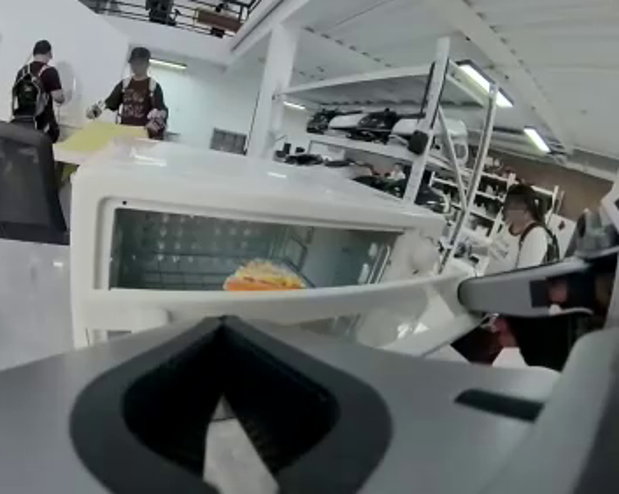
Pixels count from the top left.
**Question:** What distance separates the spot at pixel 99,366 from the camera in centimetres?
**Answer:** 5.7

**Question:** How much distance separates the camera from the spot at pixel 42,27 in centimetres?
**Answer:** 135.7

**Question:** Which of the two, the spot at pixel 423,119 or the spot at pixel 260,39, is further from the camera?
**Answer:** spot at pixel 260,39

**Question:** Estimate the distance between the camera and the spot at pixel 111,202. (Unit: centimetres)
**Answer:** 13.1

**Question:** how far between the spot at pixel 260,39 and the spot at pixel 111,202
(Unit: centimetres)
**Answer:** 398.6

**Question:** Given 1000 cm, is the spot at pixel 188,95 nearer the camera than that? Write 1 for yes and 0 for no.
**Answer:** 1

